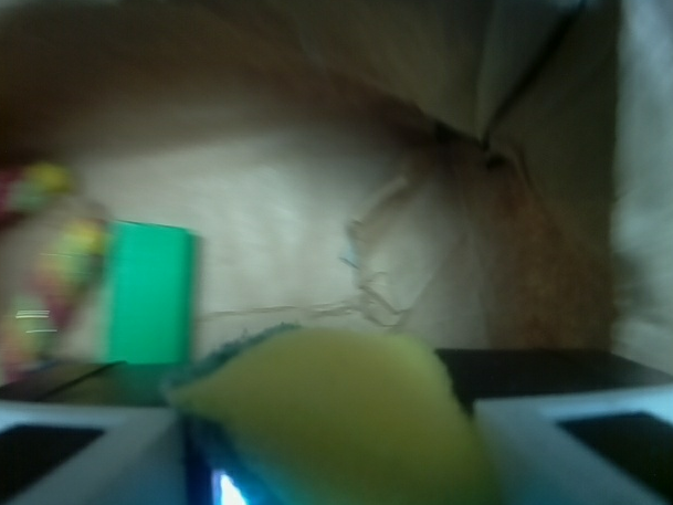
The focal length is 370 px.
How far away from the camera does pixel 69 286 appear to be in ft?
0.414

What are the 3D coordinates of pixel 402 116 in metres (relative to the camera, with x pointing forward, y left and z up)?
(0.161, -0.029, 0.060)

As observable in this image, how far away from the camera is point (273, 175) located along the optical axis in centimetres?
14.9

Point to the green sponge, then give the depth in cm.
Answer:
(149, 295), 13.0 cm

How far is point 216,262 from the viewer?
0.475 feet

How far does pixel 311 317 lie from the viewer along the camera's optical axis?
150 mm

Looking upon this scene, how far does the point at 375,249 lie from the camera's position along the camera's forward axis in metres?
0.156

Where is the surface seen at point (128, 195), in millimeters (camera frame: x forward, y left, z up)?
(139, 83, 23)

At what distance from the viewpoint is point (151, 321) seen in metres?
0.130

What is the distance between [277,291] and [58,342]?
0.288ft

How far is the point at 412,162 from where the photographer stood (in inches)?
6.23

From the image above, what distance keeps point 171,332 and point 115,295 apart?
25 millimetres

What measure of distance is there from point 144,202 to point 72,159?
0.108ft

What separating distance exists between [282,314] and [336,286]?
0.082 feet

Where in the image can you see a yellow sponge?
[330,417]

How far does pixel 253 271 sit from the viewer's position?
14.7 centimetres
